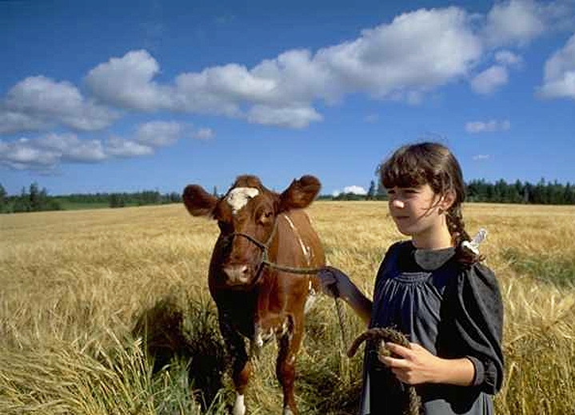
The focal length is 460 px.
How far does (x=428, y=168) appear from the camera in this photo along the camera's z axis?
6.34 ft

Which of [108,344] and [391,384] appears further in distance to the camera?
[108,344]

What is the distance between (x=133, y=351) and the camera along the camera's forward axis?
3.62 m

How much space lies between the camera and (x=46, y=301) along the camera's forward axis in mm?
4945

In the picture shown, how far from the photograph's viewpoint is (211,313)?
5391 mm

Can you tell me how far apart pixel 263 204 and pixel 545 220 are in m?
33.6

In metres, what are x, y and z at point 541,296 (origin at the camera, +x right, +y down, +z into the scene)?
(2.60, 0.91, 4.76)

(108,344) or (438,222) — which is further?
(108,344)

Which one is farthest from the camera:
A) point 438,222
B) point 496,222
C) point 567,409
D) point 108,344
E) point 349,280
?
point 496,222

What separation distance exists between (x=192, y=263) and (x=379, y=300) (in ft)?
21.6

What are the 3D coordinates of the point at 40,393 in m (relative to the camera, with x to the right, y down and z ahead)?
(-1.72, 1.30, 3.23)

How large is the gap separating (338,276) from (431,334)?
65 cm

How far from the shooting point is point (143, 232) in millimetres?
28594

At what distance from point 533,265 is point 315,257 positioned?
984 cm

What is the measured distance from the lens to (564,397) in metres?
3.32

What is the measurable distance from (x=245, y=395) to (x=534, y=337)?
2623mm

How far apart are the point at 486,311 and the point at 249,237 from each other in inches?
89.6

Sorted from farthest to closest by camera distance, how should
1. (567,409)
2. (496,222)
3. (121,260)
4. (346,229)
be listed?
(496,222)
(346,229)
(121,260)
(567,409)

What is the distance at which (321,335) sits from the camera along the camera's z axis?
18.5 ft

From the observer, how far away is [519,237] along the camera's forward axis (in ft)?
56.7

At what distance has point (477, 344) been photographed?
172 cm

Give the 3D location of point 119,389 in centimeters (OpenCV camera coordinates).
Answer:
(-123, 133, 340)

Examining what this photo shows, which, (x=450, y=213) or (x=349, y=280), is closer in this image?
(x=450, y=213)
